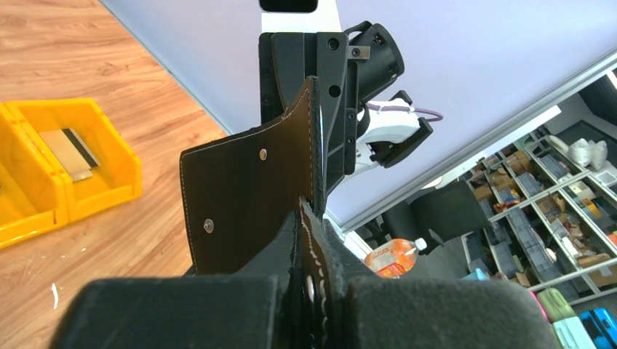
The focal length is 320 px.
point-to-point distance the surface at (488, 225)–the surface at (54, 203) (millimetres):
2620
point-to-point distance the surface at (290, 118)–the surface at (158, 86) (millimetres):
763
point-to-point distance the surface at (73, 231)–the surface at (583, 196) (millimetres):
5610
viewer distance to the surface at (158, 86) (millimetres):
778
